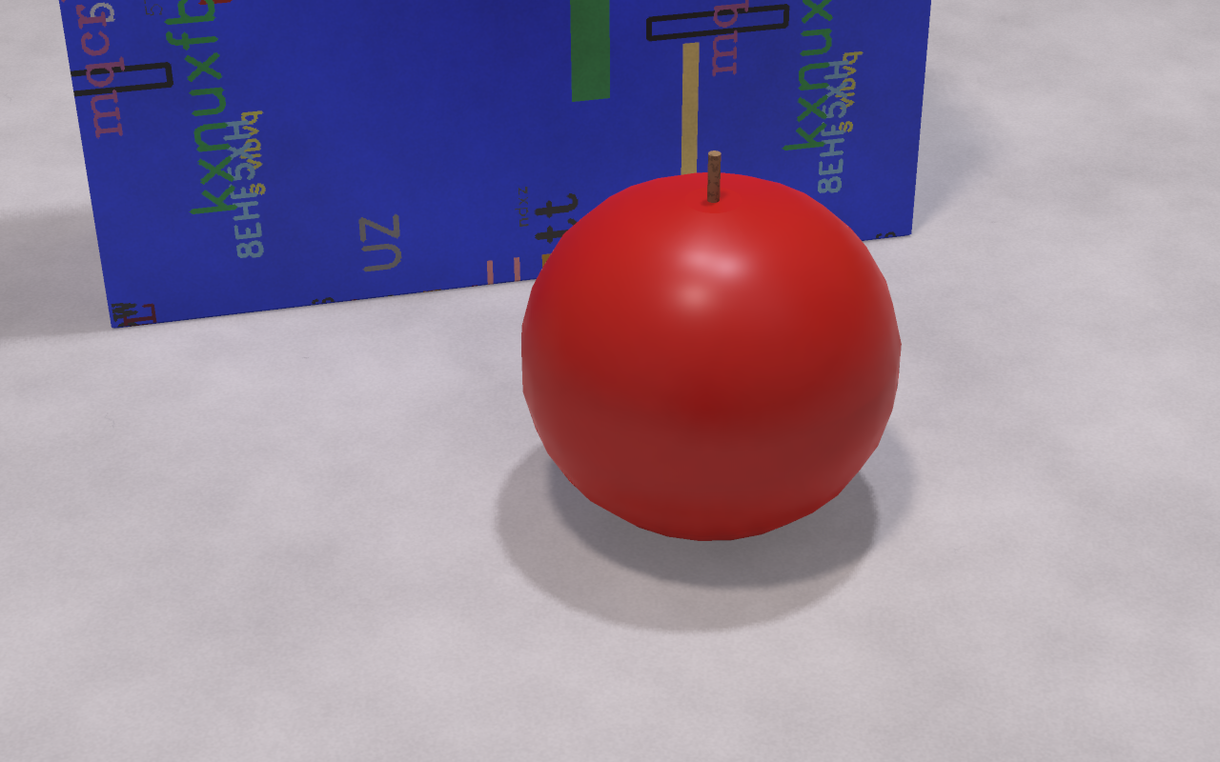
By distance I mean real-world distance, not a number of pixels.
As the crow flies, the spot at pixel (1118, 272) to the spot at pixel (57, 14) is 358 mm.
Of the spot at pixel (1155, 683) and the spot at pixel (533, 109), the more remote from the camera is the spot at pixel (533, 109).
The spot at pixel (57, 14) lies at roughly 670 mm from the camera.
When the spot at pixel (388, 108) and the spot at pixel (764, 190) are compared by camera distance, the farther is the spot at pixel (388, 108).
